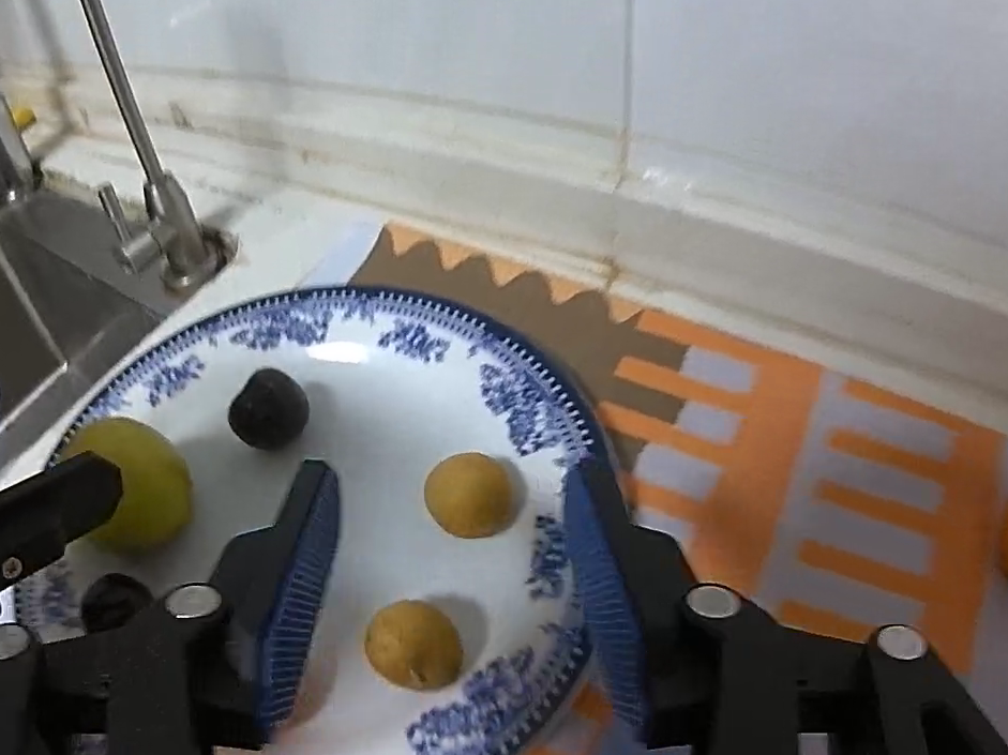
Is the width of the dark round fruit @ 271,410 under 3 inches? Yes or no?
yes

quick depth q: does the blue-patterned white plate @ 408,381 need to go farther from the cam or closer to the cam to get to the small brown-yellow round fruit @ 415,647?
closer

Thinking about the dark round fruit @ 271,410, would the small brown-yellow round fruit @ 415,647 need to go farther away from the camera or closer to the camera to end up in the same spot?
farther

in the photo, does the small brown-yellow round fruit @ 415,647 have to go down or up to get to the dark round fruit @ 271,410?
up

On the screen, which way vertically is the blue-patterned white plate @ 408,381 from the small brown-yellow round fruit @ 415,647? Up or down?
up

